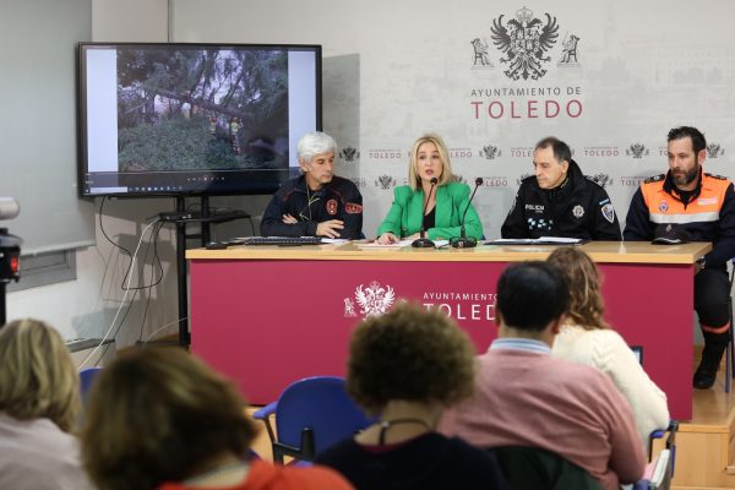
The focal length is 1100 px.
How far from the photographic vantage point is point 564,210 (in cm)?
536

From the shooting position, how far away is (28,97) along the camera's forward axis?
5406 millimetres

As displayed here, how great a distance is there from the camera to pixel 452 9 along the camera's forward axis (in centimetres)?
640

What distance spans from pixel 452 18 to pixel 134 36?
1863mm

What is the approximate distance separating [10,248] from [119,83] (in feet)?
10.8

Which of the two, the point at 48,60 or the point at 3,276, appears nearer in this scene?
the point at 3,276

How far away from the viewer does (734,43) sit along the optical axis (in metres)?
6.00

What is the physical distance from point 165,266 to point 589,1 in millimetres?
2970

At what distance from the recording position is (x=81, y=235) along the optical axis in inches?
230

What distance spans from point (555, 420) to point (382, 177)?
443 cm

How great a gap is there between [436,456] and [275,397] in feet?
10.5

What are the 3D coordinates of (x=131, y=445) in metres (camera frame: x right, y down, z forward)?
(-0.28, 0.24, 1.32)

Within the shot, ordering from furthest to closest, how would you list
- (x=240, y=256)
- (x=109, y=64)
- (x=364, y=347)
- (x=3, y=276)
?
(x=109, y=64) → (x=240, y=256) → (x=3, y=276) → (x=364, y=347)

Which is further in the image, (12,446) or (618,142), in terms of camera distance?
(618,142)

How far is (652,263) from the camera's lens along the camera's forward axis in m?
4.35

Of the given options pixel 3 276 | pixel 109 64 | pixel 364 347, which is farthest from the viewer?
pixel 109 64

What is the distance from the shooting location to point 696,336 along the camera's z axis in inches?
240

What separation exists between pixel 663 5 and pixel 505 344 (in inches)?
170

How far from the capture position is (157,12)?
22.0 ft

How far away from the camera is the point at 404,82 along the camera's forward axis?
21.3ft

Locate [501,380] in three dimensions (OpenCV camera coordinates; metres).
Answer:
(0.27, 0.27, 2.22)

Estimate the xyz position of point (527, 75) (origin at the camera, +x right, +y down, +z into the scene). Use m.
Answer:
(0.92, -0.97, 6.30)
